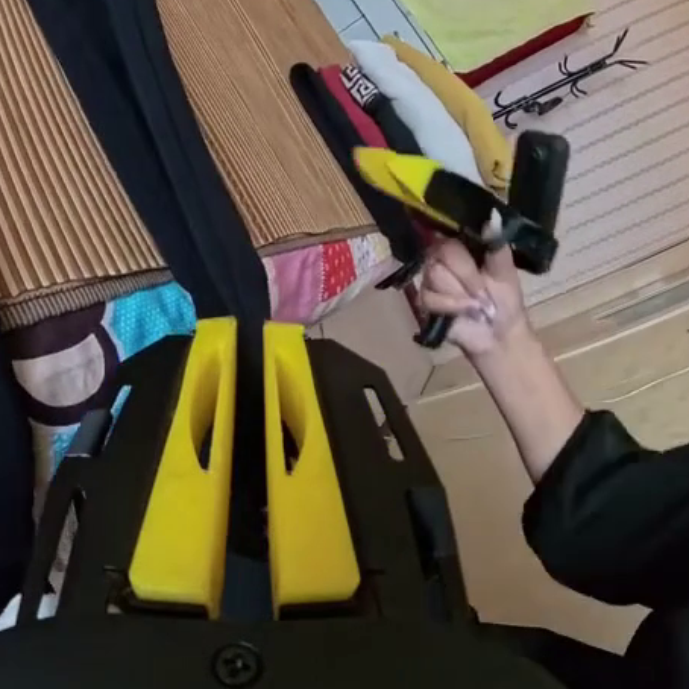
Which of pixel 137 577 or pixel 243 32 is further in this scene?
pixel 243 32

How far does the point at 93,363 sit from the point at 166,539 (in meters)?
0.180

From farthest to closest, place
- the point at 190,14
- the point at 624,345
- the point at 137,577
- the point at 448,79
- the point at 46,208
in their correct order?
the point at 624,345 > the point at 448,79 > the point at 190,14 > the point at 46,208 > the point at 137,577

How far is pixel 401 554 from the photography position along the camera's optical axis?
2.74 inches

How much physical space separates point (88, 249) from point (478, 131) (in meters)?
0.764

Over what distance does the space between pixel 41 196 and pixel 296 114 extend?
0.584m

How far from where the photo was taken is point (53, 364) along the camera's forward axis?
0.185 meters

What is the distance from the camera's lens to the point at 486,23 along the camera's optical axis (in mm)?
1892

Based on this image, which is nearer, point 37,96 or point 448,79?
point 37,96

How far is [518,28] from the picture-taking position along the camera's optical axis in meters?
1.857

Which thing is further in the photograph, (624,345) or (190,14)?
(624,345)

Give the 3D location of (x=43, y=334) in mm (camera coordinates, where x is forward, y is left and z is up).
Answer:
(181, 152, 4)

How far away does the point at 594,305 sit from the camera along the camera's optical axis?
2320 millimetres

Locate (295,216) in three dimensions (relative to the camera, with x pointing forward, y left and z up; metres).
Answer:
(0.517, 0.058, 0.160)

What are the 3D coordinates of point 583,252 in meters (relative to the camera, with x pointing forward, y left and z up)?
(2.413, -1.475, 0.536)

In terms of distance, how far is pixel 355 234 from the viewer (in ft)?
2.233

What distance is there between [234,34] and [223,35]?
0.042 m

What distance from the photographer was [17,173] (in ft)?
0.589

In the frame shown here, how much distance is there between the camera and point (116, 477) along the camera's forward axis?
7.0 centimetres

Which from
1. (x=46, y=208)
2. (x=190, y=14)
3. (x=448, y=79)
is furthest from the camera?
(x=448, y=79)

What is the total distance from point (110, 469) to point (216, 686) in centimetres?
4.5

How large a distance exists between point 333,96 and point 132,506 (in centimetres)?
84.1

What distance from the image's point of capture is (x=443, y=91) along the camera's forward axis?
0.758m
